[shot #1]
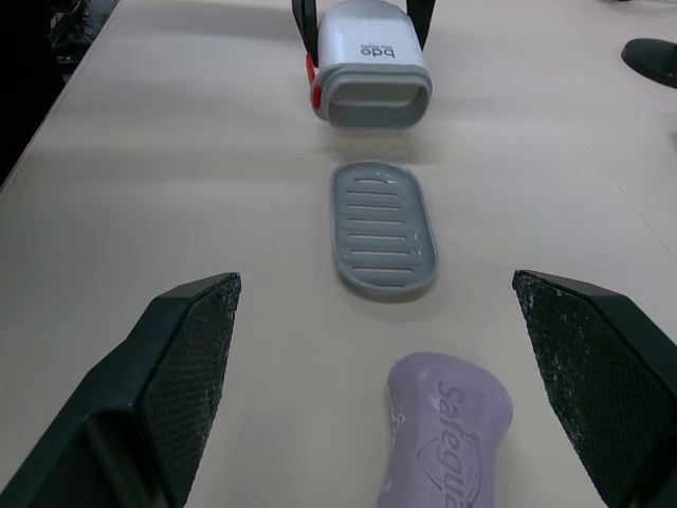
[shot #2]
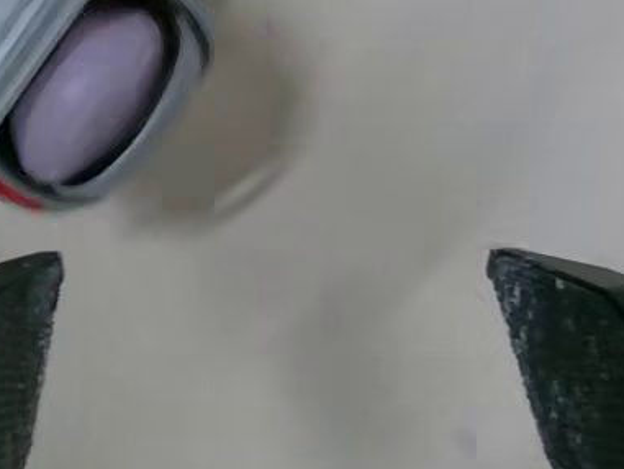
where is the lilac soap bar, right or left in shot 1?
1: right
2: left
1
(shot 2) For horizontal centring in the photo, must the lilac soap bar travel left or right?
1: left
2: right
2
